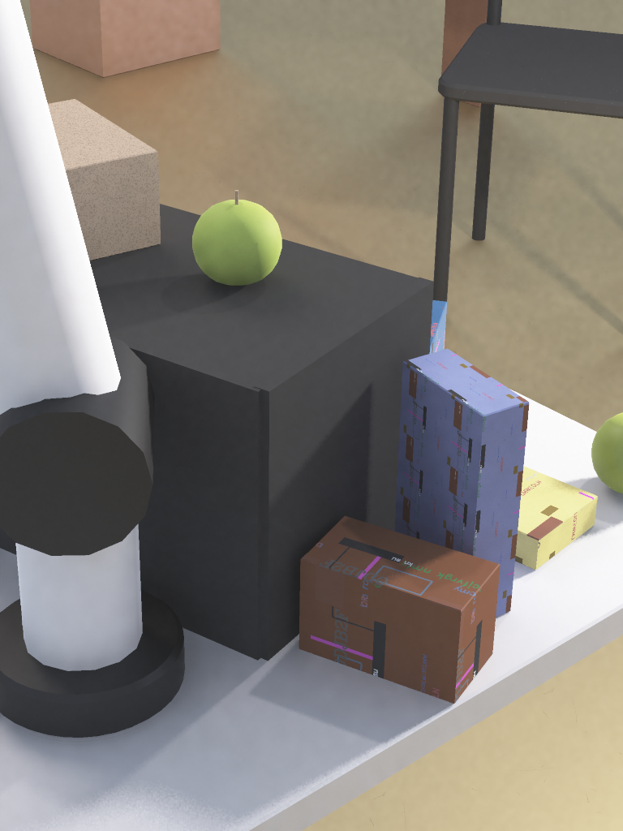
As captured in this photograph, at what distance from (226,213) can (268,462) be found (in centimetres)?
18.9

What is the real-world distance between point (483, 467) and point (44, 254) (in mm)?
344

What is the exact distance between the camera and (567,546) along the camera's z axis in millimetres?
1293

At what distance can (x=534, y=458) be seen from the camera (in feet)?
4.619

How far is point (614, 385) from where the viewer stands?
3.021 meters

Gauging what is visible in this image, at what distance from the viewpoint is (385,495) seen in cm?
124.4

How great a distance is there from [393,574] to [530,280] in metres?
2.344

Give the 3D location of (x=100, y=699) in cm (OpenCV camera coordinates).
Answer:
(-13.3, 18.0, 107.5)

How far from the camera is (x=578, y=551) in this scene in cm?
128.8

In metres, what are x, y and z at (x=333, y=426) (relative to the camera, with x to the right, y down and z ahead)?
(0.015, 0.007, 1.145)

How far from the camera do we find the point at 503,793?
2.087 meters

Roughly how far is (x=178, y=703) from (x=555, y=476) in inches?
16.21

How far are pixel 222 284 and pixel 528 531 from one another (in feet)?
0.961

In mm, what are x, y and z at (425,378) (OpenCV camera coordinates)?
(78, -25, 1163)

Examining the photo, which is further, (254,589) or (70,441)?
(254,589)

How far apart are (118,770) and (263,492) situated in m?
0.198

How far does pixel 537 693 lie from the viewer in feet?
7.408

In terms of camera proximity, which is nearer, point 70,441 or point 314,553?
point 70,441

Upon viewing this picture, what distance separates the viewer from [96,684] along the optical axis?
3.552 ft

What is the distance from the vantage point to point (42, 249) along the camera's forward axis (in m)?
0.956
